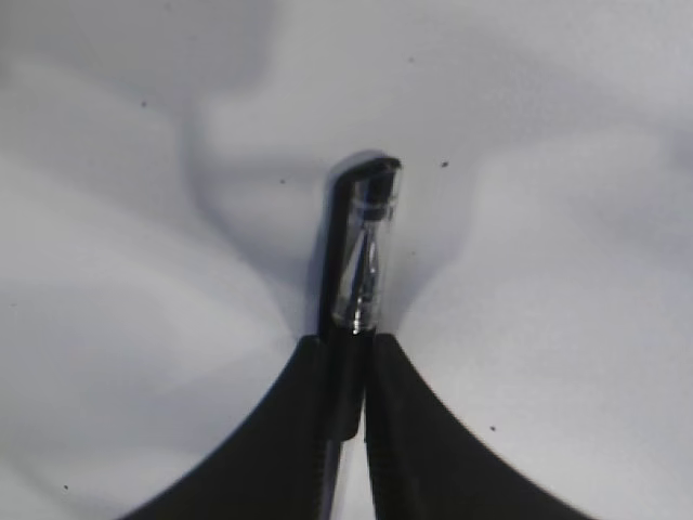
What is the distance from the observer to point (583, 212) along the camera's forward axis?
0.108 metres

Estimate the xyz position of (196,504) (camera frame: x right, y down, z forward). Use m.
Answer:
(-0.017, 0.030, 0.061)

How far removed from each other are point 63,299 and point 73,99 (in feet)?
0.168

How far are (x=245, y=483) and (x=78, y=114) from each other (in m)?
0.087

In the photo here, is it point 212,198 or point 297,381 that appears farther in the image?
point 212,198

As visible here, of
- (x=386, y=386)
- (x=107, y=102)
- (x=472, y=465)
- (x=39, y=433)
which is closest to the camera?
(x=472, y=465)

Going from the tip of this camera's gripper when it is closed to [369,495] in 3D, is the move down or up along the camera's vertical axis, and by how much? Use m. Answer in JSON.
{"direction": "down", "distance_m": 0.044}

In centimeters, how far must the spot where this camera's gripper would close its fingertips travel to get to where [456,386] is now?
3.0

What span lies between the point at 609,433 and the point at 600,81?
8.3cm

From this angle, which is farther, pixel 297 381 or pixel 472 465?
pixel 297 381

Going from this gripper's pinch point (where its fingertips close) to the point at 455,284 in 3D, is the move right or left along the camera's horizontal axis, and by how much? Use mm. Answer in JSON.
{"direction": "right", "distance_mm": 25}

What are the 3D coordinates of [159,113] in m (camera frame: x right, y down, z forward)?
(-0.040, -0.027, 0.112)

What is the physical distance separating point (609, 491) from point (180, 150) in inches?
5.25

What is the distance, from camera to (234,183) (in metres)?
0.116

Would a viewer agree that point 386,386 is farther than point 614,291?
No

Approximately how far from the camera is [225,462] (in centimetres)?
7.1

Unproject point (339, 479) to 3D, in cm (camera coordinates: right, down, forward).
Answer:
(-0.2, 6.4, 14.3)

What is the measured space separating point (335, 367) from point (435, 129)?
0.056 metres

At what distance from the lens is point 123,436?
0.151 metres

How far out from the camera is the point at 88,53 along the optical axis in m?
0.109

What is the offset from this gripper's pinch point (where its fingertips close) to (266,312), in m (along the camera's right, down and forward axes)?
(-0.019, -0.008, 0.007)

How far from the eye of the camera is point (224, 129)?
111mm

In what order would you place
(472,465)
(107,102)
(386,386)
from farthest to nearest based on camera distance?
(107,102), (386,386), (472,465)

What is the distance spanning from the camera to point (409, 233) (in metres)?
0.115

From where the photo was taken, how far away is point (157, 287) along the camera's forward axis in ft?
0.424

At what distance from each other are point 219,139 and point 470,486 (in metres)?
0.082

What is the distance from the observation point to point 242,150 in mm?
113
